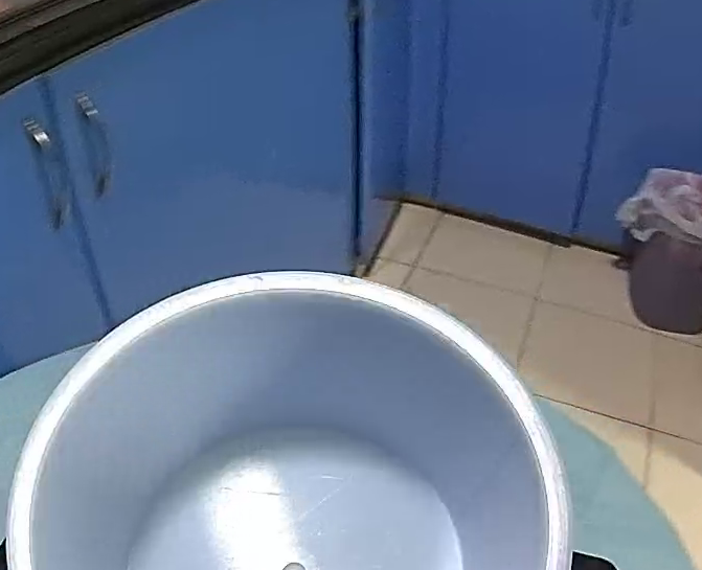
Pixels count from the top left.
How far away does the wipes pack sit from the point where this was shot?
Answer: This photo doesn't show any wipes pack.
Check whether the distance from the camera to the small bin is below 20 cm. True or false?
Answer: true
